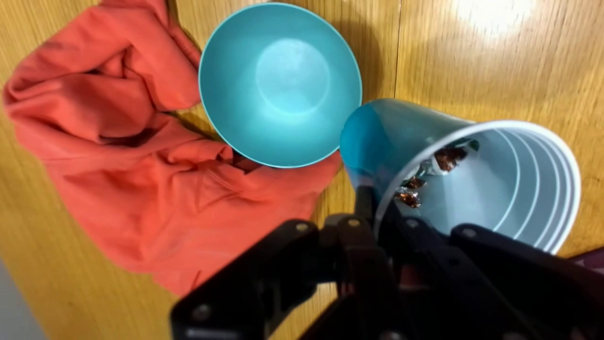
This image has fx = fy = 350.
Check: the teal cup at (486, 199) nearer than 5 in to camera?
No.
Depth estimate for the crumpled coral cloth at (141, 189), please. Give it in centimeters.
44.0 cm.
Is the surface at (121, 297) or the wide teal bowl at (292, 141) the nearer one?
The wide teal bowl at (292, 141).
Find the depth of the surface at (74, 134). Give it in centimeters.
36.9 cm.
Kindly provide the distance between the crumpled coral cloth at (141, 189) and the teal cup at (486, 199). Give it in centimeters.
39.3 cm.
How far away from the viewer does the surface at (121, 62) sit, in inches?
16.0 in.
